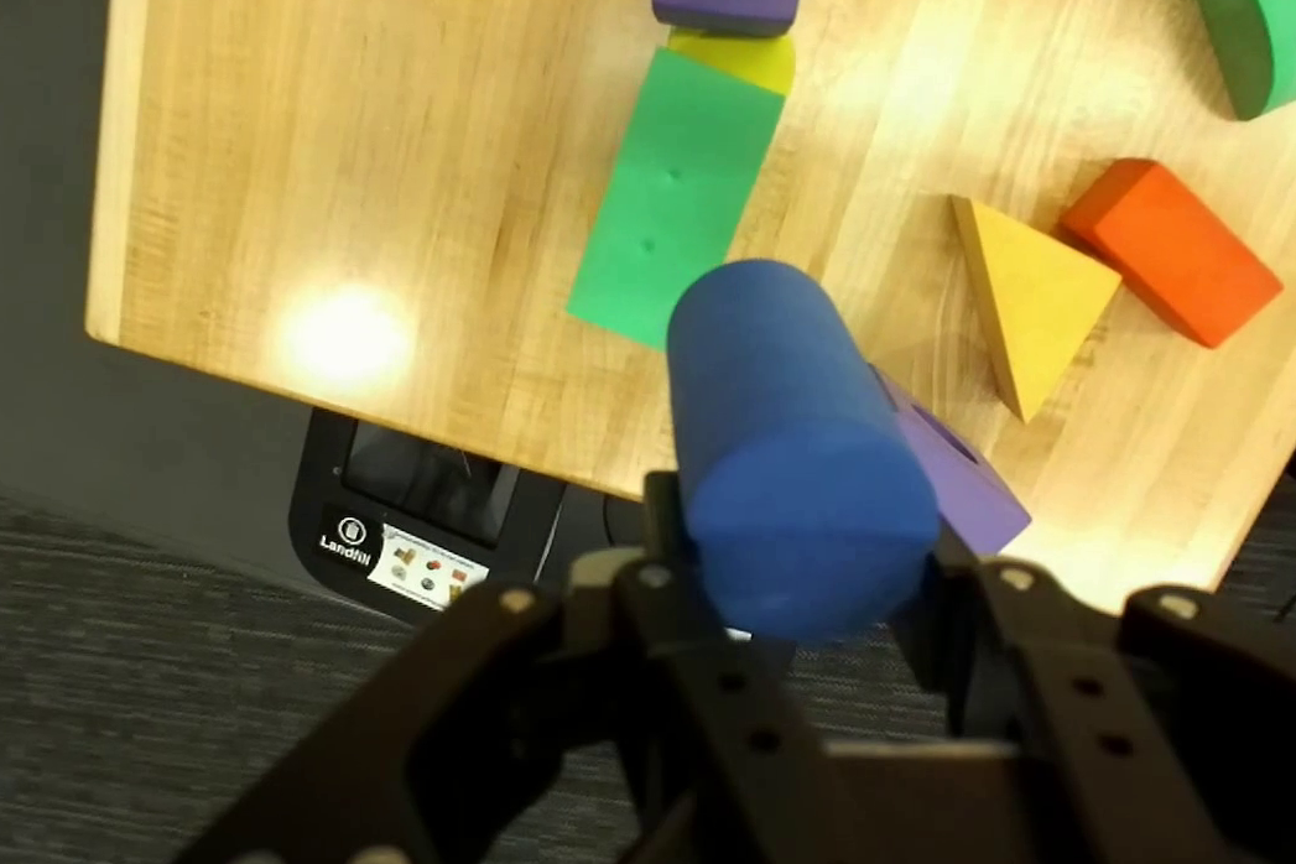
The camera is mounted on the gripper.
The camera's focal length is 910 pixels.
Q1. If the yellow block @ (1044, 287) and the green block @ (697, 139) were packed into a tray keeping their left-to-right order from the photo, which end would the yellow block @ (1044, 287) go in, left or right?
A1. right

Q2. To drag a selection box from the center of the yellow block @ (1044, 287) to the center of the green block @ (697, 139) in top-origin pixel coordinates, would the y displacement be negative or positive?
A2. negative

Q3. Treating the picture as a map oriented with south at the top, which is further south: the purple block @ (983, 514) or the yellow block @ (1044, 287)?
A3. the yellow block

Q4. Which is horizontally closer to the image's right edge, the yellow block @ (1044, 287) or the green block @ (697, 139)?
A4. the yellow block

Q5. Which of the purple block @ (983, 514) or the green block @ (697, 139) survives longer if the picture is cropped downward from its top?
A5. the purple block

